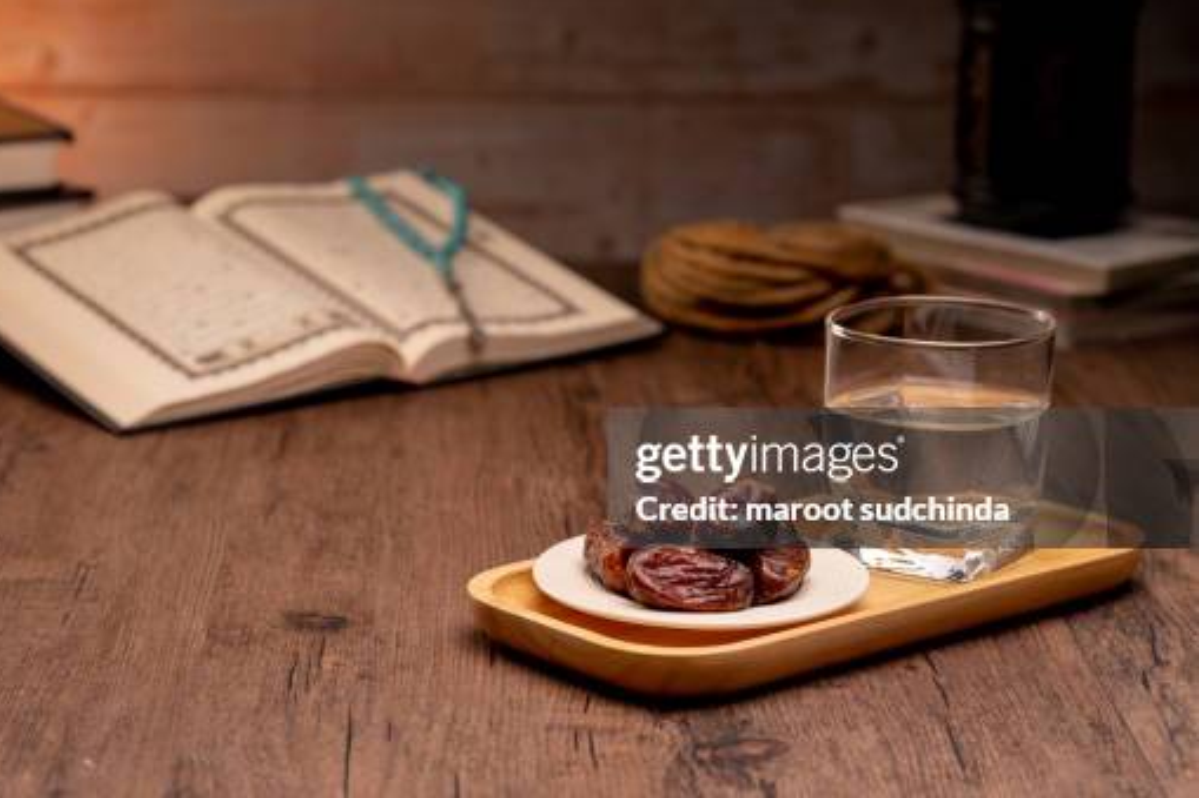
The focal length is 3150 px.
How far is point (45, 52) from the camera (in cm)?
174.3
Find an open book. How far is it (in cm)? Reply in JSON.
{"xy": [262, 300], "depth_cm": 141.0}
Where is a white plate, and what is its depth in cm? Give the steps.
Position in the image: (797, 608)
Edge pixels: (540, 589), (860, 596)
Apparent size = sqrt((860 - 540)**2 + (596 - 589)**2) = 320 px
True size ~ 10.7 cm
Distance from the camera = focal length * true size / apparent size = 3150 * 10.7 / 320 = 105.3 cm
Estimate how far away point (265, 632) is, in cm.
108.3
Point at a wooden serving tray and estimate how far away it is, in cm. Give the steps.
Position in the image: (790, 643)
Edge pixels: (493, 639), (1134, 568)
Apparent size = sqrt((1134 - 493)**2 + (639 - 568)**2) = 645 px
True size ~ 21.2 cm
Distance from the camera = focal length * true size / apparent size = 3150 * 21.2 / 645 = 103.5 cm
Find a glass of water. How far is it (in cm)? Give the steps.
Position in the image: (941, 427)
Edge pixels: (929, 295), (952, 580)
Apparent size = sqrt((952 - 929)**2 + (580 - 295)**2) = 286 px
True size ~ 9.7 cm
Distance from the camera = focal length * true size / apparent size = 3150 * 9.7 / 286 = 106.8 cm
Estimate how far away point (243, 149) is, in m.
1.768
